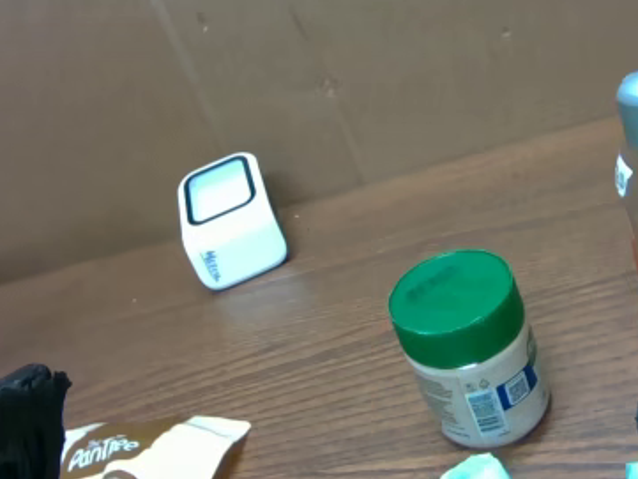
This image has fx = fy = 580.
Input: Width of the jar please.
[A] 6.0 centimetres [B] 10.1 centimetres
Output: A
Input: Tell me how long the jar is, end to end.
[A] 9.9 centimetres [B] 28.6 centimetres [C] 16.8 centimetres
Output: A
